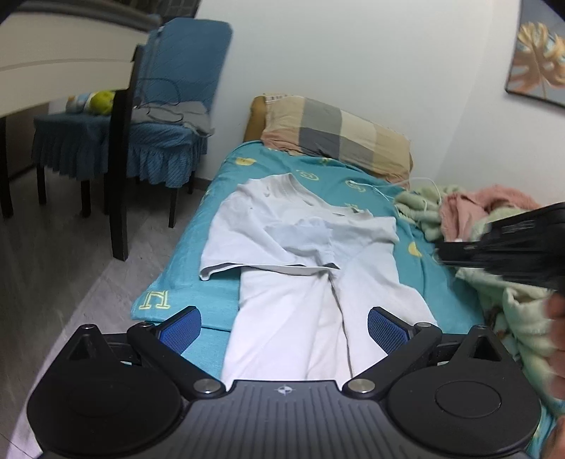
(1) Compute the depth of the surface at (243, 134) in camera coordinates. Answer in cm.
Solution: 122.2 centimetres
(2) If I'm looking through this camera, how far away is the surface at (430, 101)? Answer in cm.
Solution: 112.2 centimetres
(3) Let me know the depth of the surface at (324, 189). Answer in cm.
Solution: 70.9 centimetres
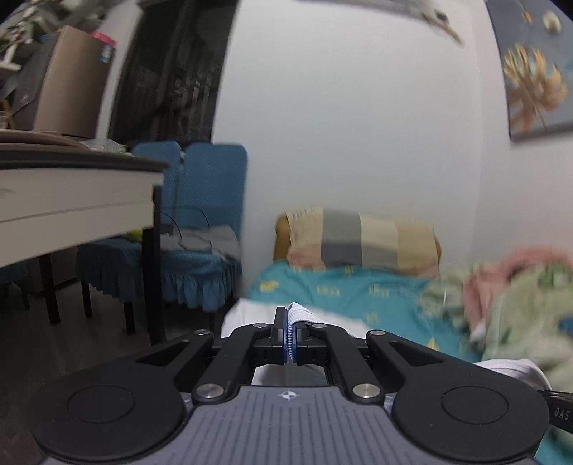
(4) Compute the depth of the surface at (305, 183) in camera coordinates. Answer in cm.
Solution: 133.9 centimetres
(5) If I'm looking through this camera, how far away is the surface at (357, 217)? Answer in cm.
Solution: 118.1 centimetres
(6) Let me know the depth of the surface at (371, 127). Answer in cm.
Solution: 125.2 centimetres
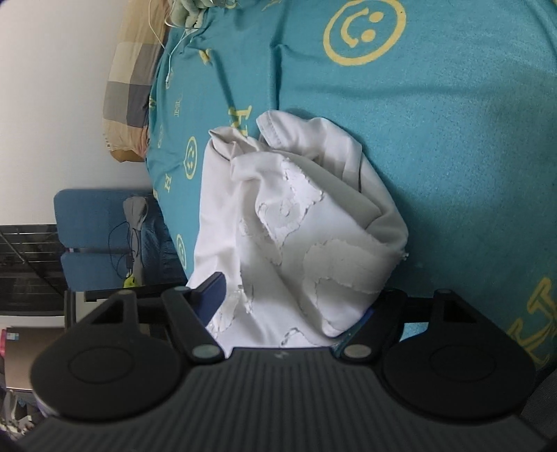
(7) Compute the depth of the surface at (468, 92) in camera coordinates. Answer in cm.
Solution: 9.5 centimetres
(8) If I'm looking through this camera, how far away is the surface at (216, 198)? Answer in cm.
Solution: 20.3 centimetres
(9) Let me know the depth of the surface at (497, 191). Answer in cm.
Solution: 8.9 centimetres
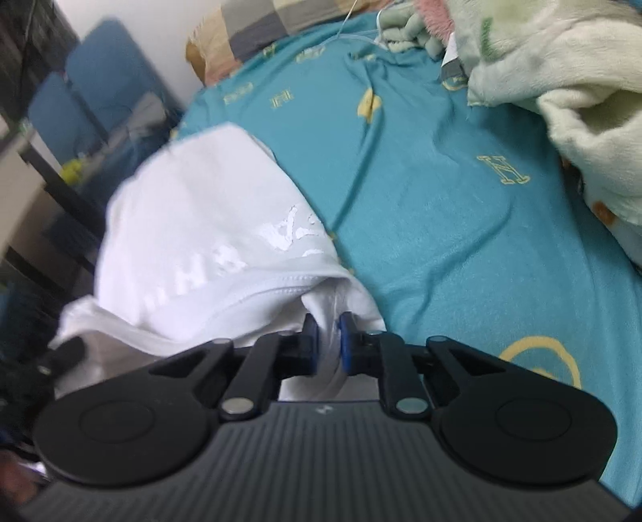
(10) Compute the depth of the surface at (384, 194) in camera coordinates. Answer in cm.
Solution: 25.0 centimetres
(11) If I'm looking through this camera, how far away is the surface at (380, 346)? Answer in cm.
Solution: 8.8 centimetres
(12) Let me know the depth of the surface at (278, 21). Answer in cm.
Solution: 65.8 centimetres
